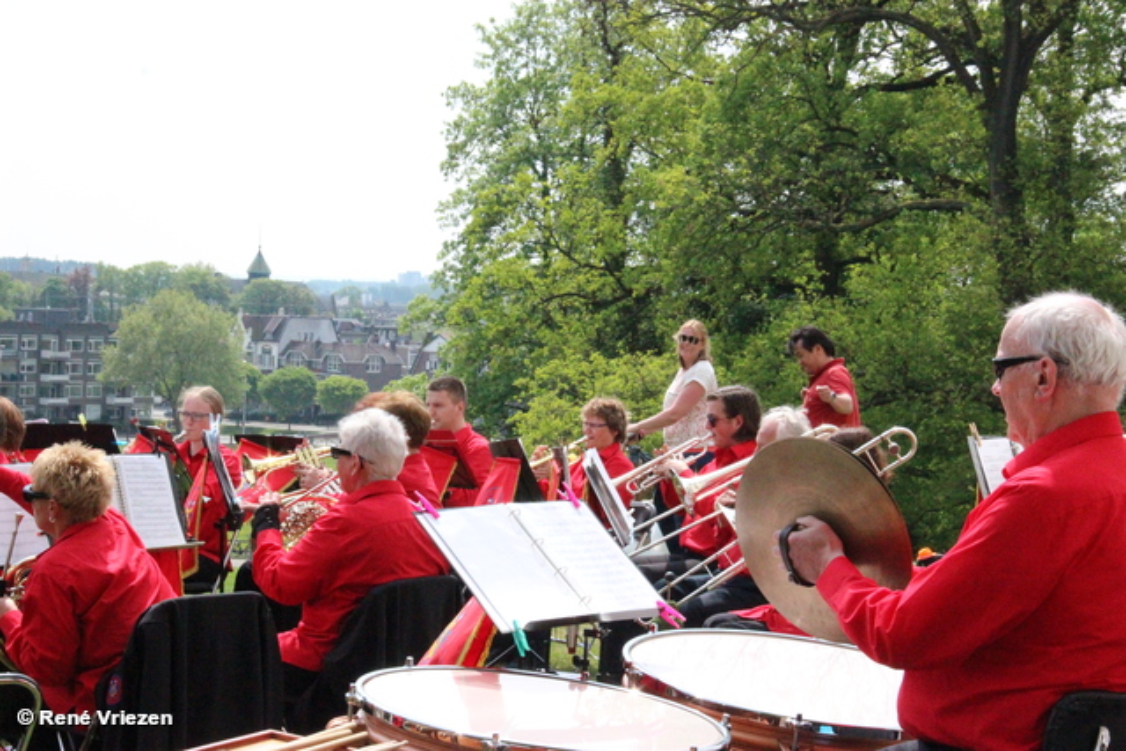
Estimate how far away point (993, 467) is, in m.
5.44
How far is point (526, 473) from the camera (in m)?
5.41
